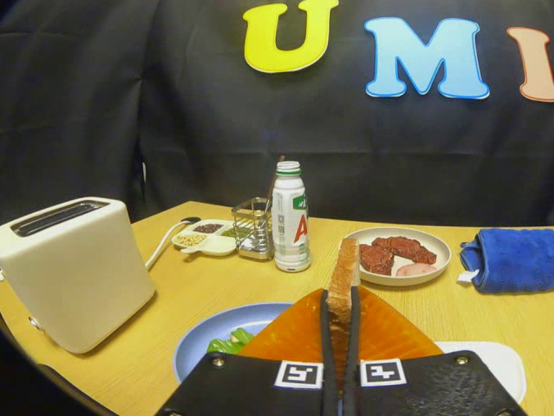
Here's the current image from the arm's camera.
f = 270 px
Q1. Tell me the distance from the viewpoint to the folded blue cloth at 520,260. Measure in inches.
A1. Around 10.1in.

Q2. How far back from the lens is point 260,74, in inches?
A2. Looks like 30.3in.

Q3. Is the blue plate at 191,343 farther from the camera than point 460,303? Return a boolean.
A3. false

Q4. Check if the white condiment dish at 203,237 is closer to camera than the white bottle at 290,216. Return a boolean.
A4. false

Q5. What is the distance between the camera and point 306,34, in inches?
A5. 27.0in.

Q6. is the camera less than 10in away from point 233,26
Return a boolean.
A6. false

